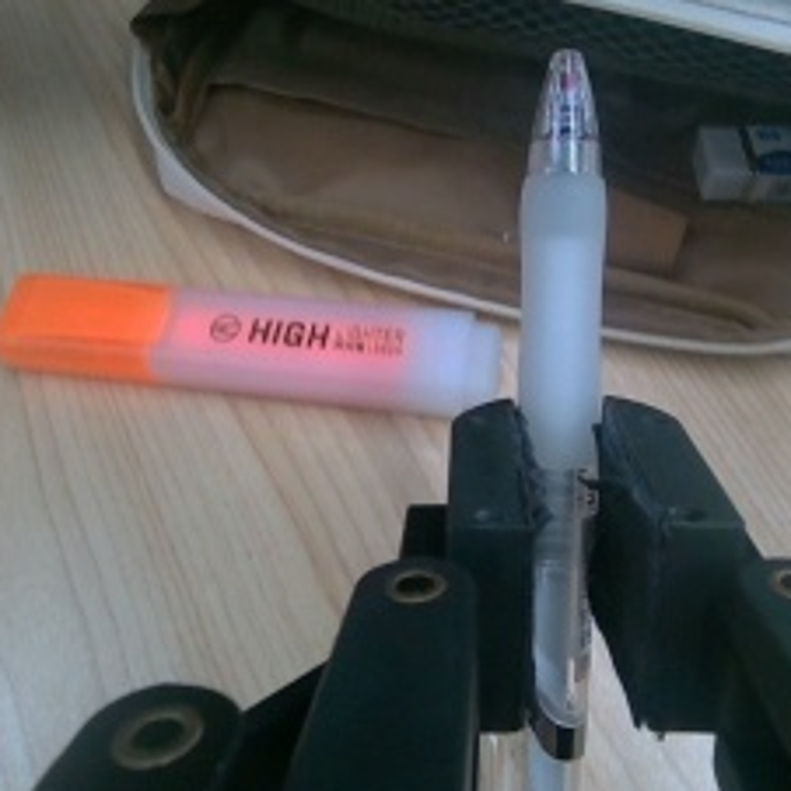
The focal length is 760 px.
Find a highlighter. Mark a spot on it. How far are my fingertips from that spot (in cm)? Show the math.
Where the fingertips would meet: pixel (552, 463), depth ≈ 11.2 cm
Highlighter: pixel (295, 348), depth ≈ 17.5 cm
Ahead = object depth - fingertip depth = 17.5 - 11.2 = 6.3 cm
Right of the fingertips ≈ -5.4 cm
Down from the fingertips ≈ -2.3 cm
Straight-line distance = sqrt(ahead^2 + right^2 + down^2) = sqrt(6.3^2 + (-5.4)^2 + (-2.3)^2) = 8.6 cm
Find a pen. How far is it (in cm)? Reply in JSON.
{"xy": [568, 288], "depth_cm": 9.6}
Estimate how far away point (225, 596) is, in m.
0.165
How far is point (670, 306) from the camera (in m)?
0.186
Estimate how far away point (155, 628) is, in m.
0.162
